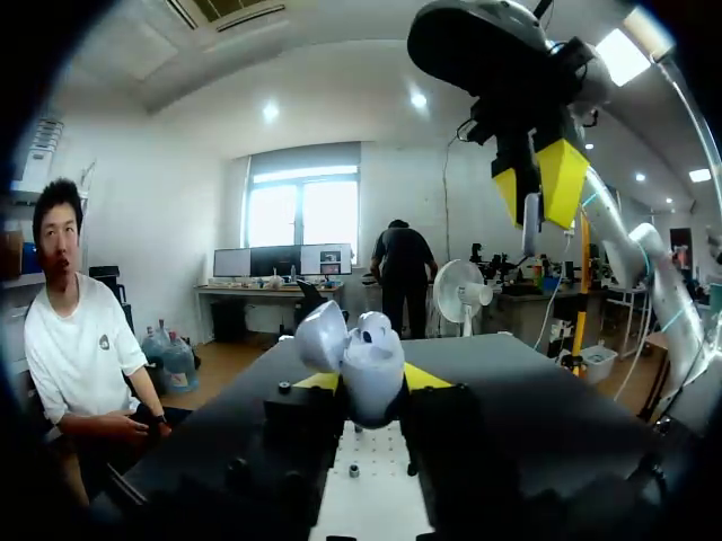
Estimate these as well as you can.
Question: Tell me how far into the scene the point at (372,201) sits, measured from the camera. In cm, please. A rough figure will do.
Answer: approximately 283 centimetres

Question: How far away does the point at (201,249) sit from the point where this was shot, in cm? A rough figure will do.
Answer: approximately 236 centimetres

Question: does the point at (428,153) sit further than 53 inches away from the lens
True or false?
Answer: true

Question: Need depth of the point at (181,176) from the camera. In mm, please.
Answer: approximately 1857 millimetres

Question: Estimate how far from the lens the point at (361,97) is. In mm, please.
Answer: approximately 1897 millimetres

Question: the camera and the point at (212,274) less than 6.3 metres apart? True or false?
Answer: true

